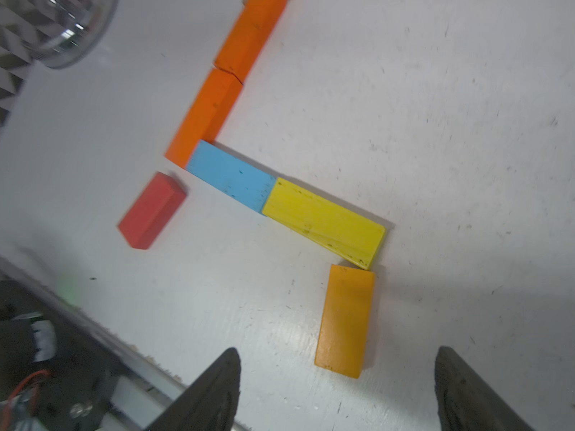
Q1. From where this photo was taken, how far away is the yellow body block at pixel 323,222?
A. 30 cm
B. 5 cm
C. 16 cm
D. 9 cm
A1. C.

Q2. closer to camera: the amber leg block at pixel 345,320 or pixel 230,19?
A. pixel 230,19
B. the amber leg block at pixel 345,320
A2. B.

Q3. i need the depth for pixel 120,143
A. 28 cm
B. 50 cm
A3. A.

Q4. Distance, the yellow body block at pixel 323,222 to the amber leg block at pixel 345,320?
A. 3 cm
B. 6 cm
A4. B.

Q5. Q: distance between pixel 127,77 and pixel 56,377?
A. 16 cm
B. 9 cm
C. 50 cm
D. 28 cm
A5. D.

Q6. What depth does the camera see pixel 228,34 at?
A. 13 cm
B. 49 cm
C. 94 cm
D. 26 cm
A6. D.

